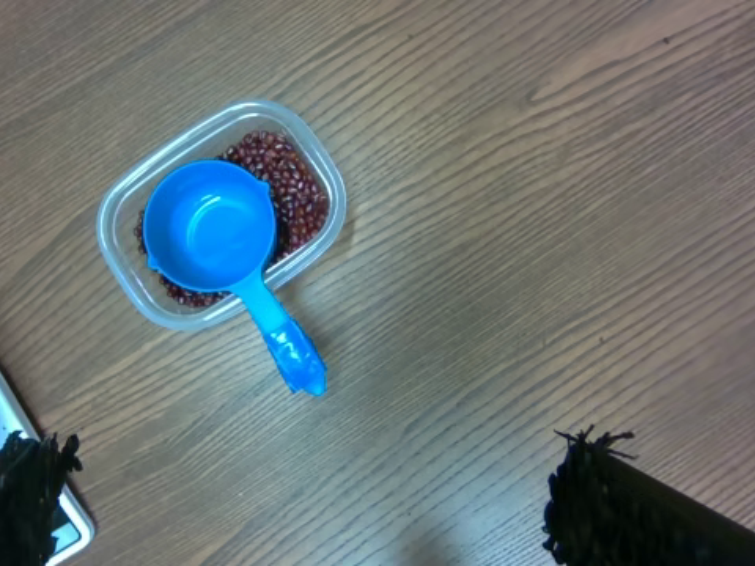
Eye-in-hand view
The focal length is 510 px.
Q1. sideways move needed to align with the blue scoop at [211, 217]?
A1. left by 7.7 centimetres

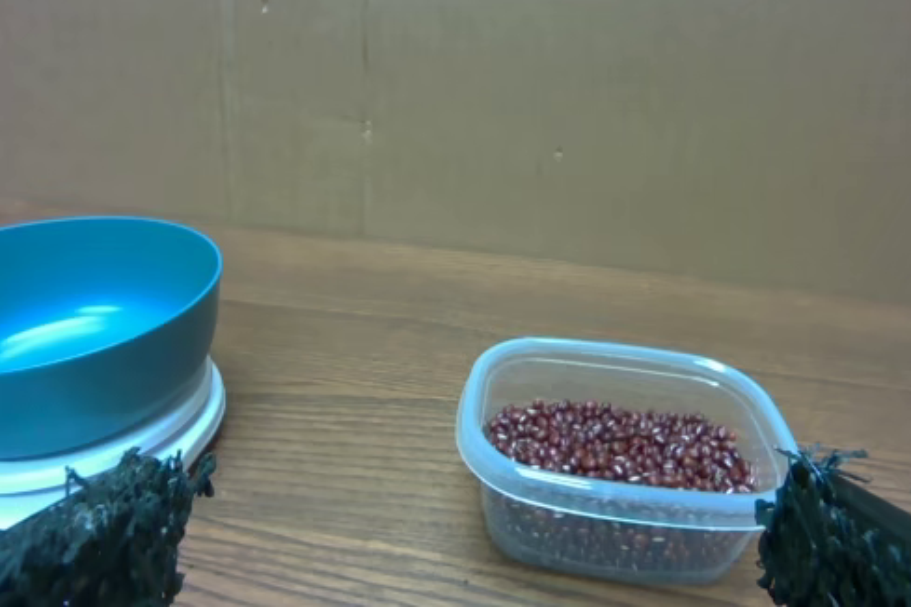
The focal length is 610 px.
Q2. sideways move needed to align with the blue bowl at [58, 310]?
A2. left by 27.0 centimetres

